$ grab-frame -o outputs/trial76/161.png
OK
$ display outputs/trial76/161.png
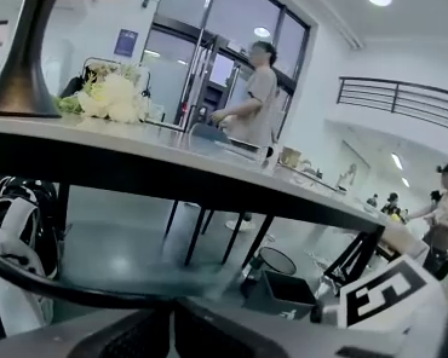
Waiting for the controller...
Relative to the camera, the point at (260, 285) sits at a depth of 0.76 m.
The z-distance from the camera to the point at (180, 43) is 2.98 m.
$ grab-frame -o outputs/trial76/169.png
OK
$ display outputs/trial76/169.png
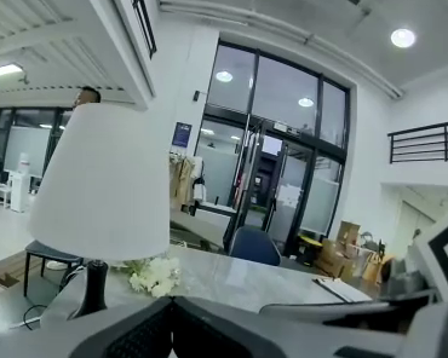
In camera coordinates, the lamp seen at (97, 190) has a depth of 0.16 m.
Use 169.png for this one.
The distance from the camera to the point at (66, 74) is 2.27 m.
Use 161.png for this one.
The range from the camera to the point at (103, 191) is 1.43 m.
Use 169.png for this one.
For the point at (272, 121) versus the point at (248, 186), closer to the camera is the point at (248, 186).
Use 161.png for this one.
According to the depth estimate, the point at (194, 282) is 0.91 m from the camera.
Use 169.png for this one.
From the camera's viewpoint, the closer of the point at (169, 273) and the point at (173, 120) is the point at (169, 273).
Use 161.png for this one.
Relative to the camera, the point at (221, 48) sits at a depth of 3.30 m.
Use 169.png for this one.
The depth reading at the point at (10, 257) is 0.96 m.
